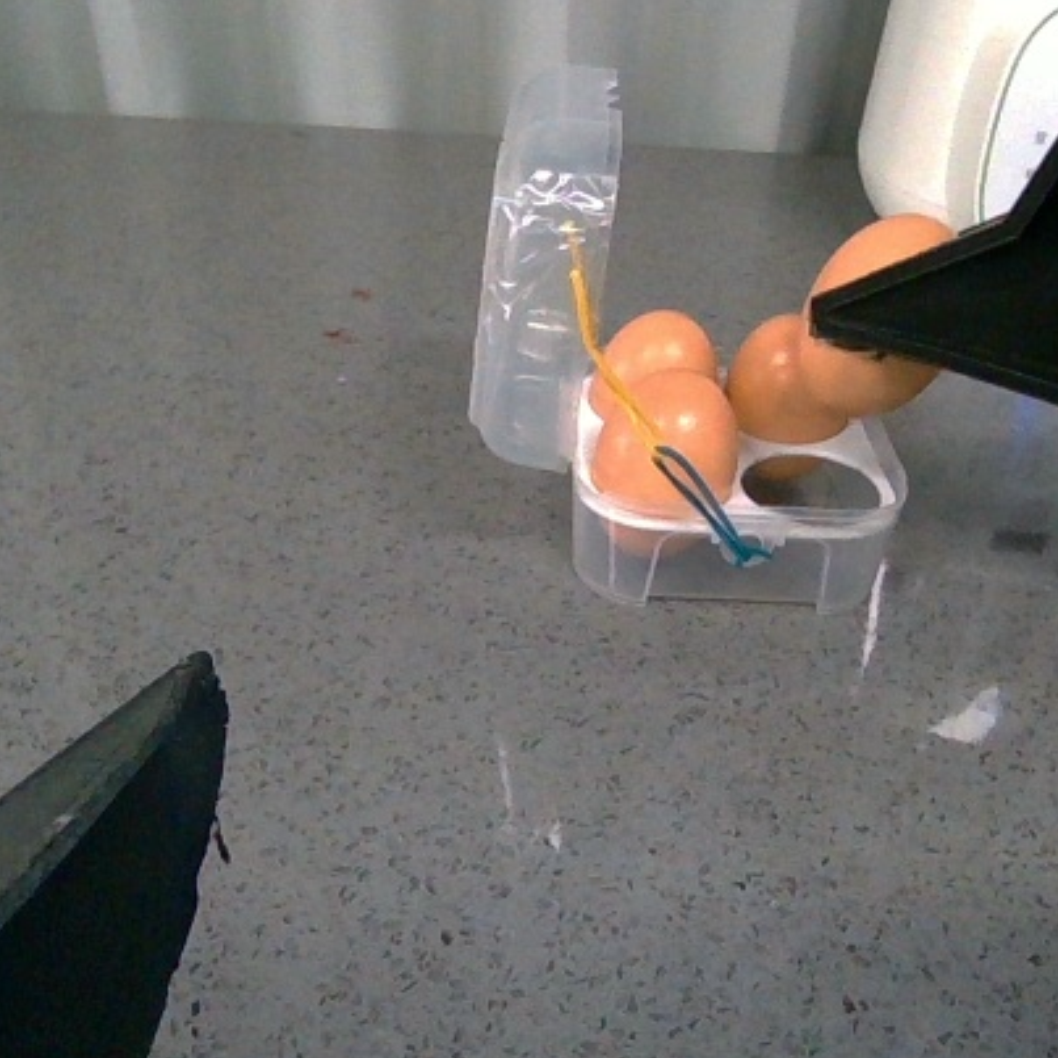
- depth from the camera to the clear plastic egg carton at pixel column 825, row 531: 29.9 cm
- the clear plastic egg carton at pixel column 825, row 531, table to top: 3.5 cm
